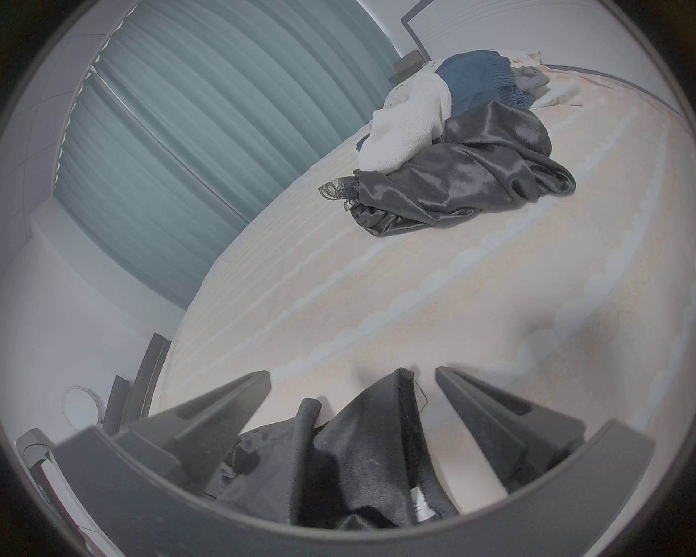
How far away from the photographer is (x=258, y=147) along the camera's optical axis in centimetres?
111.4

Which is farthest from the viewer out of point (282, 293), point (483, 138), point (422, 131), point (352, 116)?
point (352, 116)

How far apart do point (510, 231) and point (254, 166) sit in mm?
1584

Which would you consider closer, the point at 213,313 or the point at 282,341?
the point at 282,341

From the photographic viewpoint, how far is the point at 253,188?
1299 mm

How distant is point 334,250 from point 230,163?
1.50 meters

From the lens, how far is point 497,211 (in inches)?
5.13

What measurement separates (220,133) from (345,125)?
0.91m

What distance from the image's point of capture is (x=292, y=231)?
1.346 ft

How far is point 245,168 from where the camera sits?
1.19m

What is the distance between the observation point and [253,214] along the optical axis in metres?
1.44

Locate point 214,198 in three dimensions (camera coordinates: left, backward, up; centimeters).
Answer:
(109.6, -127.5, 65.8)

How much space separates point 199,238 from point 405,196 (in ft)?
6.41

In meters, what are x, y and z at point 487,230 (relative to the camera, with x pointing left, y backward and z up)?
(-0.113, -0.129, 0.039)

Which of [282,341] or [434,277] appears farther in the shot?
[282,341]

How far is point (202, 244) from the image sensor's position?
149.9cm

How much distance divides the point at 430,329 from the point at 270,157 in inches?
60.71

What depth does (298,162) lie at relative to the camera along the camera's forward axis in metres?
1.24

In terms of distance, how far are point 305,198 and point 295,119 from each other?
102.2 cm

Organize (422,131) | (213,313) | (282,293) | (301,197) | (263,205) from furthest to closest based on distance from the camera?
1. (263,205)
2. (301,197)
3. (213,313)
4. (282,293)
5. (422,131)

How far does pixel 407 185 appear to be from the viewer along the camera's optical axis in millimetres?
174

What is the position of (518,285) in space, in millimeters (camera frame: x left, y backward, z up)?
(-108, -95, -4)
